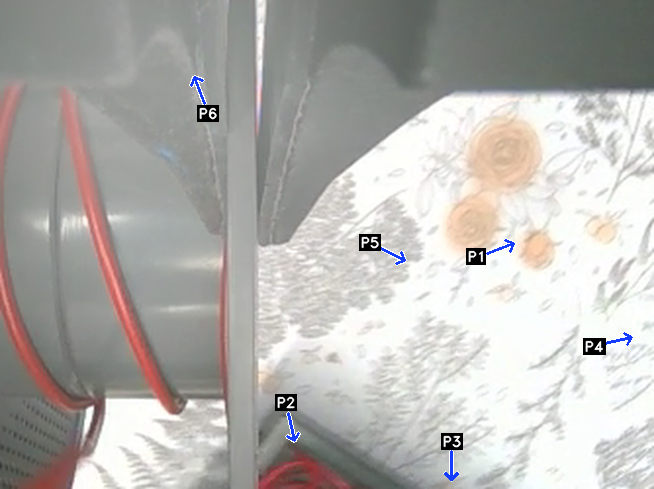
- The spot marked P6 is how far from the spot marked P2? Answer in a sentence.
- I'd say 298 mm.
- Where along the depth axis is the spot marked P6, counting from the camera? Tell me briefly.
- Estimated at 75 mm.
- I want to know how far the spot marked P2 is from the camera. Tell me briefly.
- Estimated at 352 mm.
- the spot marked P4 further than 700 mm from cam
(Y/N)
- N.
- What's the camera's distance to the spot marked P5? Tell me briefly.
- 435 mm from the camera.
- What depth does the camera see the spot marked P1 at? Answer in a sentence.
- I'd say 441 mm.
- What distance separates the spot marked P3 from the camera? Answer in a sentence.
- It's about 441 mm away.
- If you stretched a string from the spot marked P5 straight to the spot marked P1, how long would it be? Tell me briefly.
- About 61 mm, straight-line.
